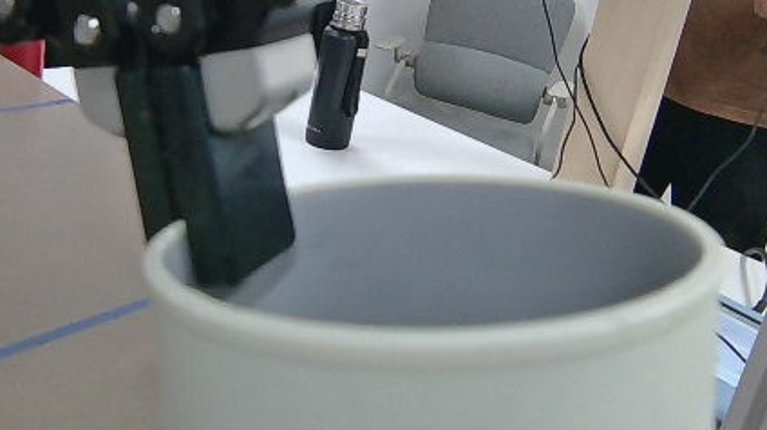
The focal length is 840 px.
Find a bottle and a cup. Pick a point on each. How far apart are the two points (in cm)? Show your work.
Bottle: pixel (344, 49), depth ≈ 122.5 cm
Cup: pixel (473, 360), depth ≈ 9.2 cm
Gap in the image plane ≈ 11.1 cm
Depth gap = 122.5 − 9.2 = 113.3 cm
Straight-line distance = √(gap in the image plane² + depth gap²) = √(11.1² + 113.3²) = 113.8 cm
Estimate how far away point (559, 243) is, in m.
0.162
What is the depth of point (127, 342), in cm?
58.5
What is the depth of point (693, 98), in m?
1.494
